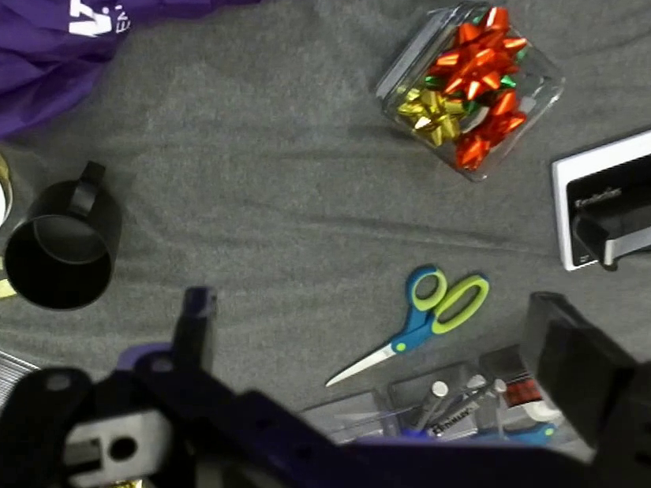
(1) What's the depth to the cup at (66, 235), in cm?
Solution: ~49.1 centimetres
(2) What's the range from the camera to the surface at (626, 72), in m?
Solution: ~0.568 metres
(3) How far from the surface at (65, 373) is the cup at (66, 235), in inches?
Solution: ~16.8 inches
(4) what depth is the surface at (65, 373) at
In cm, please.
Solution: ~10.4 centimetres
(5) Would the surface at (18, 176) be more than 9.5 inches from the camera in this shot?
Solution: yes
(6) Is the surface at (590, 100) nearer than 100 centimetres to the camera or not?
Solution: yes
